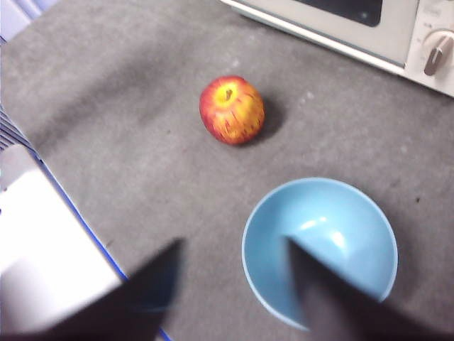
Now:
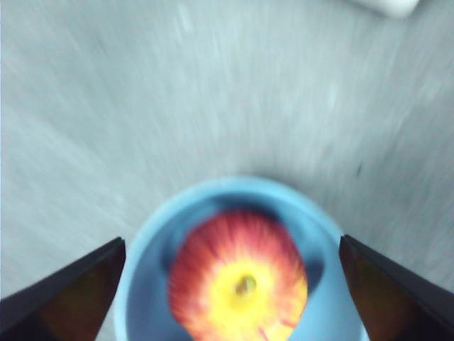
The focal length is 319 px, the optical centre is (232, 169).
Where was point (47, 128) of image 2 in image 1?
[214, 143]
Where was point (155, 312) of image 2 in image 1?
[259, 247]
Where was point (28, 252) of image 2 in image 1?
[189, 210]
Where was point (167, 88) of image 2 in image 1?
[289, 129]
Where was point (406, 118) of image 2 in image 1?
out of view
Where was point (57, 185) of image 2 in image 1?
[213, 176]
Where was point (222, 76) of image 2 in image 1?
[327, 126]
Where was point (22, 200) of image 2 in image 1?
[192, 181]
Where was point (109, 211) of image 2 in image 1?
[239, 195]
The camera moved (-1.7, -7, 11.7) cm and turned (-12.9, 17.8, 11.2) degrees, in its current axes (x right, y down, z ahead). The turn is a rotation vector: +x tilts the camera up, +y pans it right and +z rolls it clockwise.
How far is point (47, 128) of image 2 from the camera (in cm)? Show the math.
Same point in image 1: (214, 143)
Lens distortion: small
With the camera's turn undone = (214, 143) rotated by (12.9, -17.8, -11.2) degrees = (93, 78)
Parallax in y = 78 - 128 = -50 px
Pixels from centre = 78 - 169 = -91 px
Depth = (focal length * move down - pixels from centre * move ahead) / parallax = (319 * (-7) - (-91) * 11.7) / (-50) = (-2233 - (-1064.7)) / (-50) = -1168.3 / (-50) = 23.4 cm
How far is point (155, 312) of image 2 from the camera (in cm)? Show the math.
Same point in image 1: (259, 247)
Lens distortion: small
With the camera's turn undone = (259, 247) rotated by (12.9, -17.8, -11.2) degrees = (167, 177)
Parallax in y = 177 - 312 = -135 px
Pixels from centre = 177 - 169 = 8 px
Depth = (focal length * move down - pixels from centre * move ahead) / parallax = (319 * (-7) - 8 * 11.7) / (-135) = (-2233 - 93.6) / (-135) = -2326.6 / (-135) = 17.2 cm
